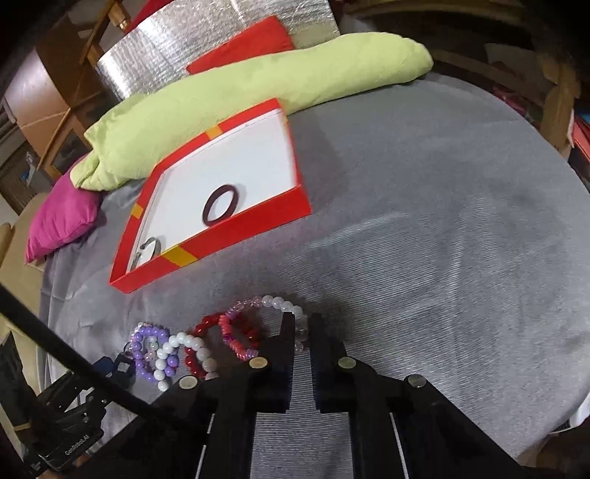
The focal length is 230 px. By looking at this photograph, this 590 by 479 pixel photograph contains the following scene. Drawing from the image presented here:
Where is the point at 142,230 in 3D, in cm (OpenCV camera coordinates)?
(-24.2, -4.5, 28.9)

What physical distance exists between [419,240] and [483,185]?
95 mm

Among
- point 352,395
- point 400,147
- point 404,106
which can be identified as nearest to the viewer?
point 352,395

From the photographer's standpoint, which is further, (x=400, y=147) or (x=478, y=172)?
(x=400, y=147)

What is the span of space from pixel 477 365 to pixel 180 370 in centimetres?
20.9

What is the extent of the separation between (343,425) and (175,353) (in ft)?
0.447

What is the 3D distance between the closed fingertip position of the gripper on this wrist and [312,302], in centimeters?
1.9

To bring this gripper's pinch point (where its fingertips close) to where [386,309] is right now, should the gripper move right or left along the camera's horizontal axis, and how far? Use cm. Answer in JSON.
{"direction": "right", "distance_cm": 5.1}

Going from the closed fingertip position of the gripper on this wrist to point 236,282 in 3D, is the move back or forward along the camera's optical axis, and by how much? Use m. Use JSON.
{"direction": "forward", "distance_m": 0.044}

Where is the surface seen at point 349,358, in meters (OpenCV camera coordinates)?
(0.019, 0.038, 0.080)

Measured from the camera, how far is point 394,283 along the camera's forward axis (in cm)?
13.2

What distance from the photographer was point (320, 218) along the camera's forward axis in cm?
17.7

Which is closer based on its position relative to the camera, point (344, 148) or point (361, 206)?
point (361, 206)

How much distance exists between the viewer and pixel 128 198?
45.0cm

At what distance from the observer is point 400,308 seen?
0.123 m

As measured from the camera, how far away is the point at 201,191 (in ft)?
0.866

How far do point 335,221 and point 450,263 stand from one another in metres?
0.090

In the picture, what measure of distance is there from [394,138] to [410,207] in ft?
0.362

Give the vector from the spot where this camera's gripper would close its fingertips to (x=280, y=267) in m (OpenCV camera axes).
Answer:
(-0.015, -0.031, 0.037)

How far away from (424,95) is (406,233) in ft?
0.965

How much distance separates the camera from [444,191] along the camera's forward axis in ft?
0.502

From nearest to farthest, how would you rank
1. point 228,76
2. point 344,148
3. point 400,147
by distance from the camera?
1. point 400,147
2. point 344,148
3. point 228,76

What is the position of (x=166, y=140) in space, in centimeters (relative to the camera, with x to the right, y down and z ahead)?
(-25.3, -22.9, 33.4)

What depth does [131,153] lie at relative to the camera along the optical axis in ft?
1.090

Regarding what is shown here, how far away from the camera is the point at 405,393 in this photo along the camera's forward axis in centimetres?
6.3

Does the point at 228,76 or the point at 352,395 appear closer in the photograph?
the point at 352,395

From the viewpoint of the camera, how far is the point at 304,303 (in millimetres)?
145
